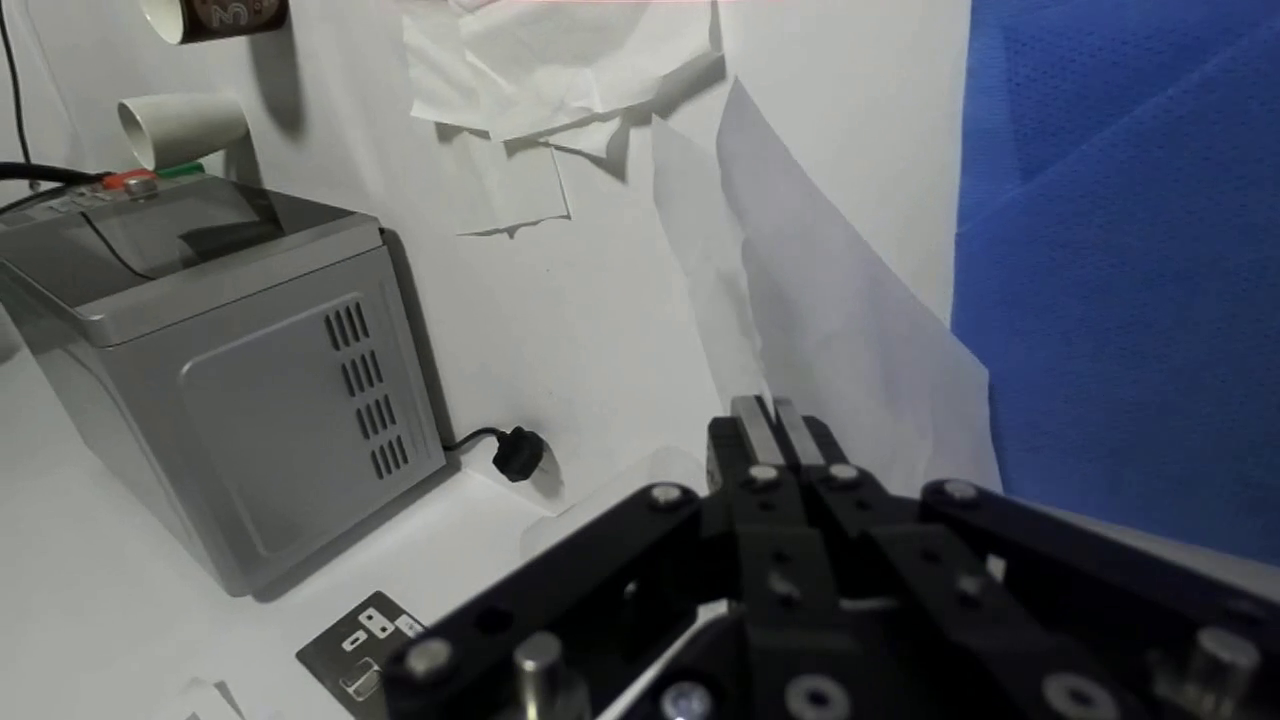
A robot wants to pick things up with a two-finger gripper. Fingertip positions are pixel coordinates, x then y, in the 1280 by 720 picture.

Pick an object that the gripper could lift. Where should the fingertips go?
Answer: [[498, 430], [554, 463]]

